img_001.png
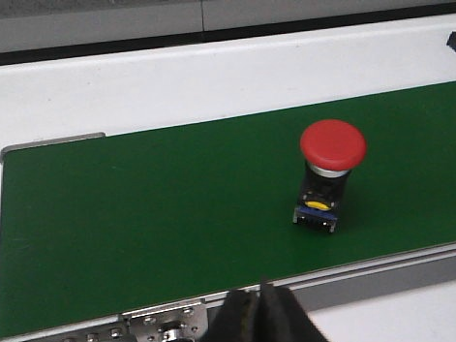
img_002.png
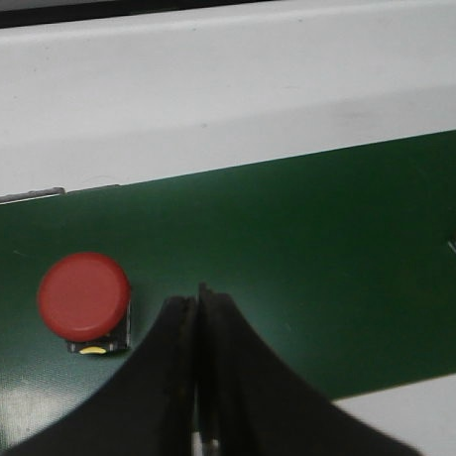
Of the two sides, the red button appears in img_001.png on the right.
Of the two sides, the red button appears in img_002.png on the left.
